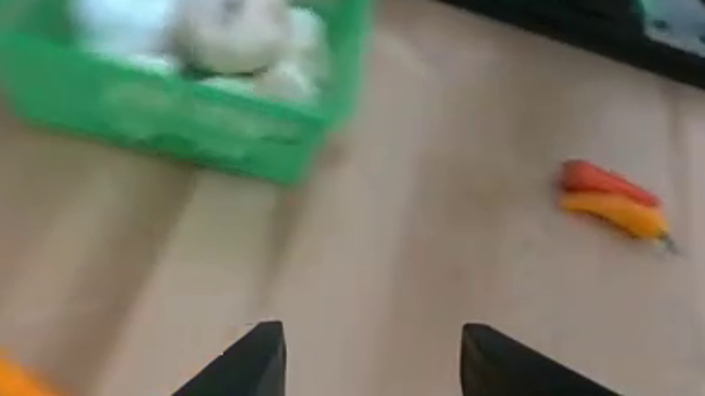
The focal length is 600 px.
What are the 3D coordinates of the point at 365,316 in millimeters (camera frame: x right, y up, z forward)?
(5, -48, 242)

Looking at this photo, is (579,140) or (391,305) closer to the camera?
(391,305)

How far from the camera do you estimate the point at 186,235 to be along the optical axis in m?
0.25

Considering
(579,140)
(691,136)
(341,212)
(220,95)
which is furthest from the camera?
(691,136)

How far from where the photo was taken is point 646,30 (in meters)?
0.39

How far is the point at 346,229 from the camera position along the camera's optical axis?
267 mm

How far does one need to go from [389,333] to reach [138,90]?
5.41 inches

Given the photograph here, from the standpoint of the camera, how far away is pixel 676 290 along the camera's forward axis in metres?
0.29

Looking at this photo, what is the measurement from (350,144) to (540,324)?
0.12 metres

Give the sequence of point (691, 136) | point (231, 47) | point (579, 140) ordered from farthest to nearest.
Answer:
point (691, 136)
point (579, 140)
point (231, 47)

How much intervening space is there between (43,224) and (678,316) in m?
0.28

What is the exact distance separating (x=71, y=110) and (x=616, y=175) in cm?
26.1

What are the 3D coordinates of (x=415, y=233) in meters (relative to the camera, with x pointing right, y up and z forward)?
(0.028, -0.016, 0.275)

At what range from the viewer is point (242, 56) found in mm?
251

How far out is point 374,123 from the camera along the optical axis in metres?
0.31

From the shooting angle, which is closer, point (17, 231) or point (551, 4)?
point (17, 231)

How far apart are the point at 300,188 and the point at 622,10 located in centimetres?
24.2

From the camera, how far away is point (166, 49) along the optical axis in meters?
0.25

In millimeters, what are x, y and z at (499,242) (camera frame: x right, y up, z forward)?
(68, -21, 284)

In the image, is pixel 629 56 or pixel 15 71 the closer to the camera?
pixel 15 71

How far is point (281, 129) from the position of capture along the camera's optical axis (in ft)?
0.78

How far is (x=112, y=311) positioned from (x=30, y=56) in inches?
3.95

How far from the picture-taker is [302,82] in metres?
0.27
